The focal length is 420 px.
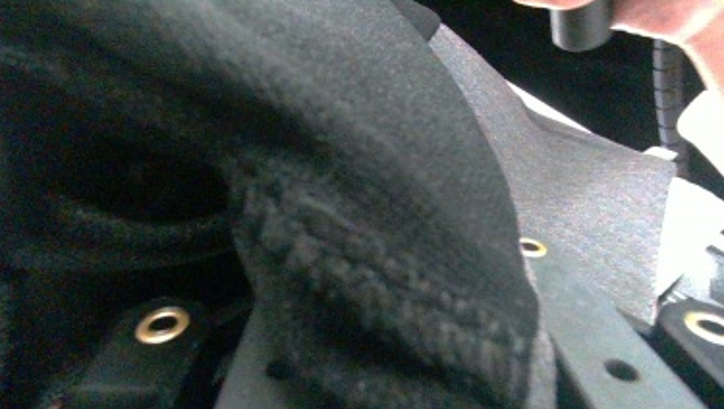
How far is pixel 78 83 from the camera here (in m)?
0.061

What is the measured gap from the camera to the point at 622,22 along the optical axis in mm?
175

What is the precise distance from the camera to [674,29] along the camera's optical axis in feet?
0.562

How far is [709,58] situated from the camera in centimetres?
17.9

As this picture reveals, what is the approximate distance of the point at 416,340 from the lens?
57 millimetres

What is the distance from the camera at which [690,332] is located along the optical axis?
0.064 meters

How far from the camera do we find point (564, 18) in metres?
0.171

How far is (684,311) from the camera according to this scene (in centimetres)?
6.8

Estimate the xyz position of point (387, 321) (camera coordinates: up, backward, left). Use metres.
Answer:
(-0.016, -0.057, -0.003)

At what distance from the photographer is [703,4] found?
0.163 metres
